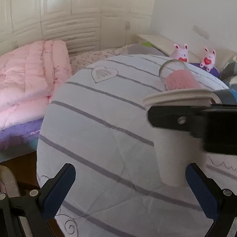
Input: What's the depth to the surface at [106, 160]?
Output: 6.4in
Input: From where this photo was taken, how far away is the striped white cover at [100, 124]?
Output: 7.8in
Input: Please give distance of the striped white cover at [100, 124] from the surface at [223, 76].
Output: 40.6in
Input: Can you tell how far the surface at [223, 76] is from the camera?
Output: 29.2in
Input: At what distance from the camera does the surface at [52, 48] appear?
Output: 37.4in
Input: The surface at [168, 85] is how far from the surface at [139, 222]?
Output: 8.6in
